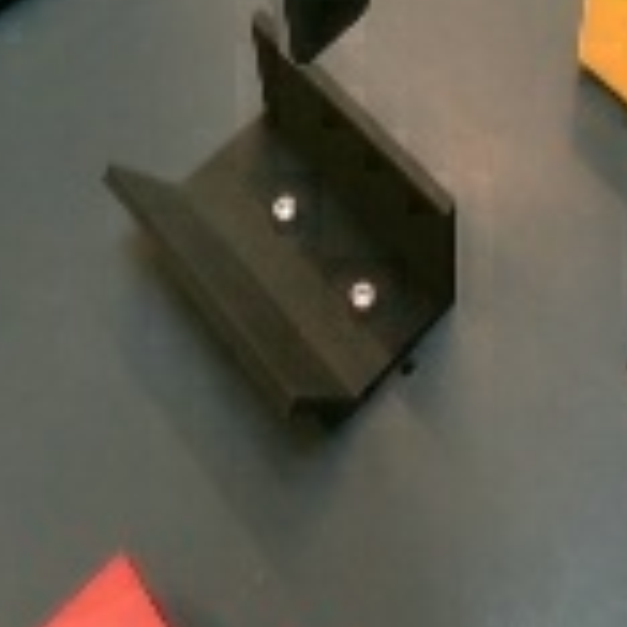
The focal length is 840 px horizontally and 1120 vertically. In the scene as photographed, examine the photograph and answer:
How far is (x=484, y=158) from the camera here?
0.388 meters

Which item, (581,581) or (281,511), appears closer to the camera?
(581,581)

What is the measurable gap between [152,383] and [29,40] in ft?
0.596

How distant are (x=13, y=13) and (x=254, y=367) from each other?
247mm

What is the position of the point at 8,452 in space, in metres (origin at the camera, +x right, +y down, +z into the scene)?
(-0.119, 0.042, 0.350)

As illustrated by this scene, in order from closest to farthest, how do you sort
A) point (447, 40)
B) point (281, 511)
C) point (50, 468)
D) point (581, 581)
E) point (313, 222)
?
point (581, 581)
point (281, 511)
point (50, 468)
point (313, 222)
point (447, 40)

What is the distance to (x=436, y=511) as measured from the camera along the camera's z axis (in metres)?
0.314

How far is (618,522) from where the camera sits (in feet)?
0.990

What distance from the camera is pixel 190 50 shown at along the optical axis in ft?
1.448

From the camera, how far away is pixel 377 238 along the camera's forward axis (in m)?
0.367

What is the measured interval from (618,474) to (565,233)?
3.60 inches

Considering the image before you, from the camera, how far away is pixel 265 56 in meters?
0.378

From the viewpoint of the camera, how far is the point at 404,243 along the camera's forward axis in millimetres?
351

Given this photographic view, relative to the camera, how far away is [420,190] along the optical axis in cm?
32.1

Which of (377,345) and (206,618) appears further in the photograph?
(377,345)

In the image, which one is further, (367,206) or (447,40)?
(447,40)

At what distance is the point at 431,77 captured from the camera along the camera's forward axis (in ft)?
1.362

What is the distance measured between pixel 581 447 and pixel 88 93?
10.77 inches

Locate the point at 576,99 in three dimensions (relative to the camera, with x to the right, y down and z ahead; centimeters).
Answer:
(12.9, -7.9, 39.8)

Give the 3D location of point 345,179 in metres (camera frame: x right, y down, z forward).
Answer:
(0.015, -0.044, 0.368)

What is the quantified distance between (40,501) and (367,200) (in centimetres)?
15.8

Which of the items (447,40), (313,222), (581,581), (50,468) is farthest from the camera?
(447,40)
